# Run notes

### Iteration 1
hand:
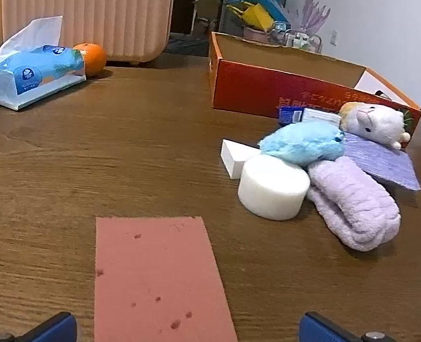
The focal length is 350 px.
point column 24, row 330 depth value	167 mm
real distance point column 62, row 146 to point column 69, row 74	177 mm
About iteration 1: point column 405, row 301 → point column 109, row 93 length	440 mm

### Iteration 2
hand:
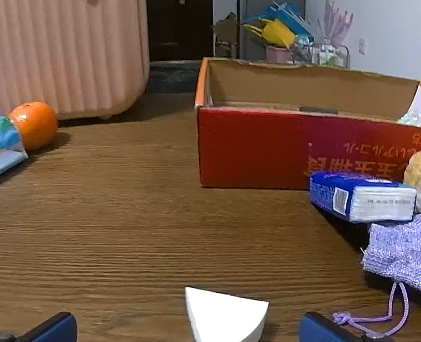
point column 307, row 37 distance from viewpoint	2164 mm
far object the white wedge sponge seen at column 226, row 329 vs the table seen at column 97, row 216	The table
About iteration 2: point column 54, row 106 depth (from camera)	418 mm
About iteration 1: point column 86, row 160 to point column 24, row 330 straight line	189 mm
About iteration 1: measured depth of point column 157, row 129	402 mm
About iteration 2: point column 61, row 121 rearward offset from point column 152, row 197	172 mm
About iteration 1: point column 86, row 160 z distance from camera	325 mm
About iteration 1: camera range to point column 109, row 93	479 mm
